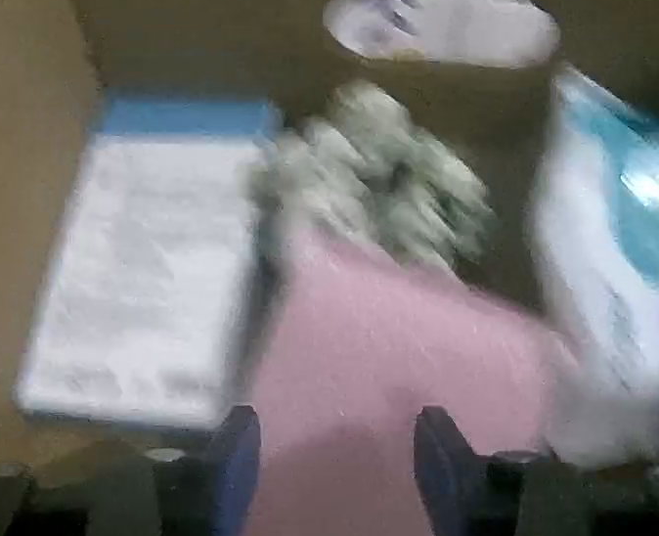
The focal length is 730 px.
Subtracting the depth of the surface at (193, 533) from that of the surface at (47, 386) gives 9.9 cm.
Relative to the camera, the surface at (147, 163) sits at a depth of 23.6 cm.
Measured from the camera, the surface at (213, 105) is 25.1 cm away.
Between the surface at (171, 418) and the surface at (49, 10), the one more in the foreground is the surface at (171, 418).
The surface at (165, 191) has a depth from the camera of 22.9 cm.
